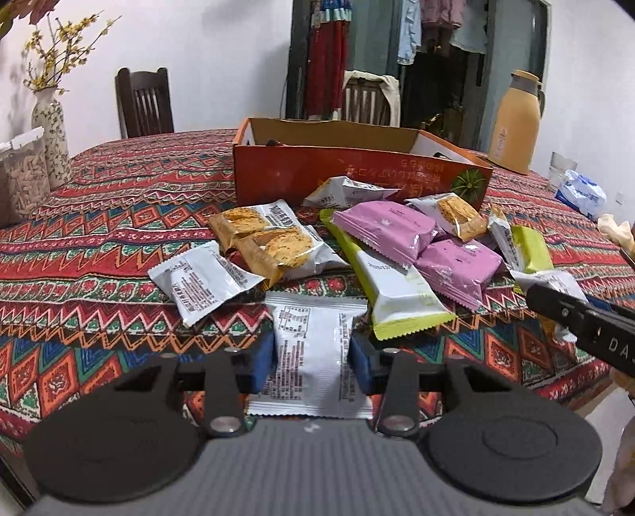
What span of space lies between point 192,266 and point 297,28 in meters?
1.91

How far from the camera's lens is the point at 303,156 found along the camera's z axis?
0.29 m

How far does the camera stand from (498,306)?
210 mm

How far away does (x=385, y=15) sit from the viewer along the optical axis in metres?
1.55

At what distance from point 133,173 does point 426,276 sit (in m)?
0.47

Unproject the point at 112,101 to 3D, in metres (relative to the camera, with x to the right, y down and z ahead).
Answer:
(-0.629, -0.513, 0.667)

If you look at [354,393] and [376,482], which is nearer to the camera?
[376,482]

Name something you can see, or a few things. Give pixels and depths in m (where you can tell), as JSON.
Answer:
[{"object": "clear container", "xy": [22, 179]}, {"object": "open orange cardboard box", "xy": [357, 175]}, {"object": "white snack packet", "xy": [310, 349], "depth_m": 0.144}]

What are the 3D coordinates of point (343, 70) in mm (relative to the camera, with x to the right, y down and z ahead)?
(167, -1085, 1388)

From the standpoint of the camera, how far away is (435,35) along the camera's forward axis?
2.34 meters

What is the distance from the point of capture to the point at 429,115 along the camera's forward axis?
3374mm

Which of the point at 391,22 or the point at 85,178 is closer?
the point at 85,178

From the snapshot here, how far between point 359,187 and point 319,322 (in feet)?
0.45

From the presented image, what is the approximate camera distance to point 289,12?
1.44 m

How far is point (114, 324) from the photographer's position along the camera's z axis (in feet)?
0.55

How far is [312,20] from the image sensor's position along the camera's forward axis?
4.070 ft

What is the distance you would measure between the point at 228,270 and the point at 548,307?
0.712ft

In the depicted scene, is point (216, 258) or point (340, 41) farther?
point (340, 41)
